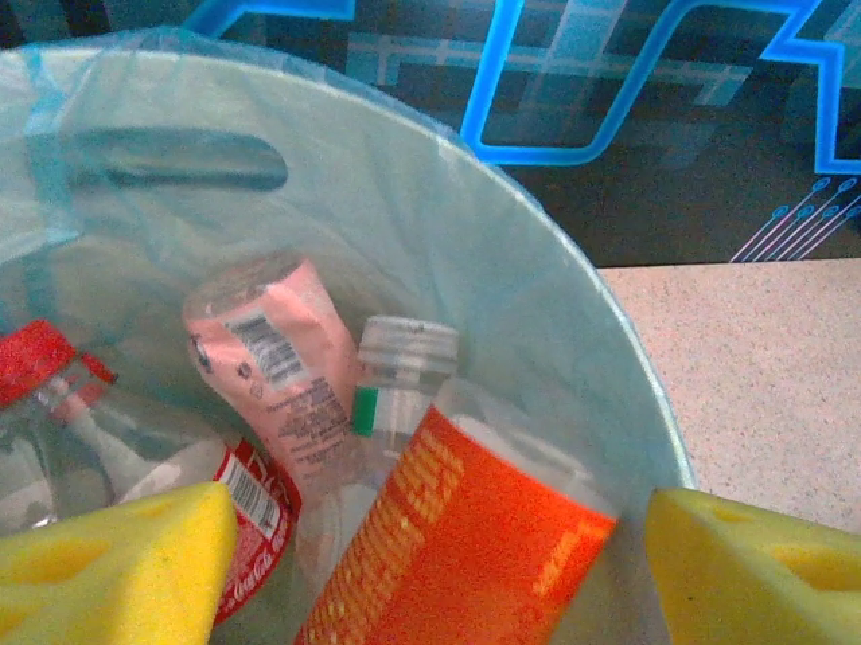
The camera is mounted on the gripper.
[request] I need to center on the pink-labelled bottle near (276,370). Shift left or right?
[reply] Left
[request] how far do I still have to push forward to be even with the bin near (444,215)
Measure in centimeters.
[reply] 11.3 cm
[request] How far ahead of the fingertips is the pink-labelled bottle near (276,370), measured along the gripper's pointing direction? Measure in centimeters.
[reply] 11.0 cm
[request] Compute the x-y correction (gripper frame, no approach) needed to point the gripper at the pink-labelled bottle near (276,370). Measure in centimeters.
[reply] 6.5 cm left, 4.0 cm down
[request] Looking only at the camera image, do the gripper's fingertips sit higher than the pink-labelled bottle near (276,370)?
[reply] No
